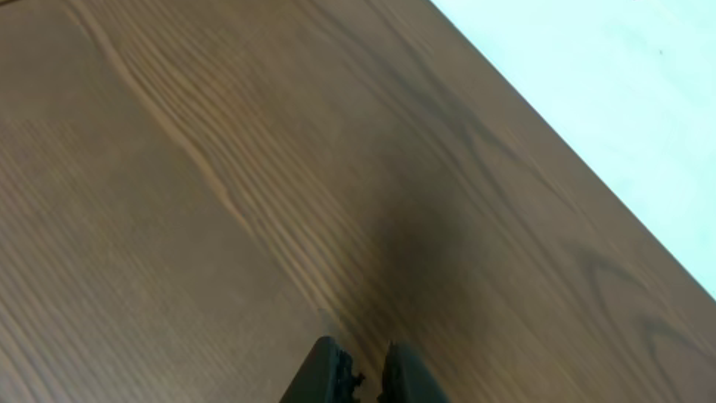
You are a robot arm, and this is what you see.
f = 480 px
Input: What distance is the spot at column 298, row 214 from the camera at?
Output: 414 mm
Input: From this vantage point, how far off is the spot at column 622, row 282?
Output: 489 mm
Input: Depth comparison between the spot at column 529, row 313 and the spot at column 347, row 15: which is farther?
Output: the spot at column 347, row 15
